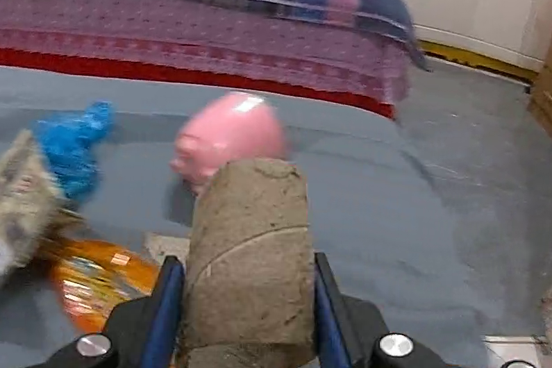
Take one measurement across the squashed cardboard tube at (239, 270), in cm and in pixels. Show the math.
True size ≈ 3.4 cm
Edges: (185, 270), (314, 270)
Size in the image = 314 - 185 = 129 px
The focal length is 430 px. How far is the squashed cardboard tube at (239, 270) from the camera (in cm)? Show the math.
Depth = focal length × true size / size in the image = 430 × 3.4 / 129 = 11.3 cm
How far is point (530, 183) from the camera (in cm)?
135.8
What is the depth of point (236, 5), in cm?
114.8
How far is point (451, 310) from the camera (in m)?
0.26
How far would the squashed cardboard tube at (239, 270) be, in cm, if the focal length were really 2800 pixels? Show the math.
Depth = focal length × true size / size in the image = 2800 × 3.4 / 129 = 73.8 cm
